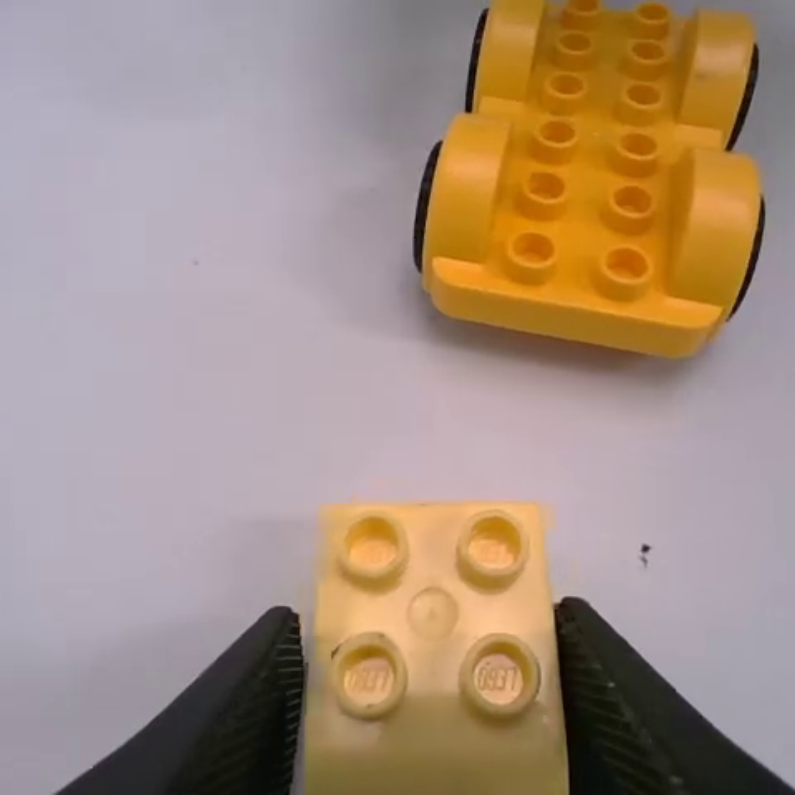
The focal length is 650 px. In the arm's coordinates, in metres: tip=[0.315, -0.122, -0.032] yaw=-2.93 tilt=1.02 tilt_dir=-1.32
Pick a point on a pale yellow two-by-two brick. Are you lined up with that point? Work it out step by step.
Pale yellow two-by-two brick: pixel (433, 646)
Going straight down, the gripper lands at: (428, 638)
Gap right in the image ~ 0.001 m
Gap up in the image ~ -0.003 m
Image right, in the arm's axes = (cos(yaw), sin(yaw)) = (cos(-2.93), sin(-2.93)) = (-0.978, -0.210)
Image up, in the arm's axes = (-sin(yaw), cos(yaw)) = (0.210, -0.978)
Move = gap right * image right + gap up * image up = 0.001 * (-0.978, -0.210) + (-0.003) * (0.210, -0.978) = (-0.002, 0.003) m
Goal = tip + move = (0.315, -0.122) + (-0.002, 0.003) = (0.313, -0.119) m
Length of the move = sqrt((-0.002)**2 + 0.003**2) = 0.004 m
Lined up (within 0.02 m)? 0.004 < 0.02, so yes
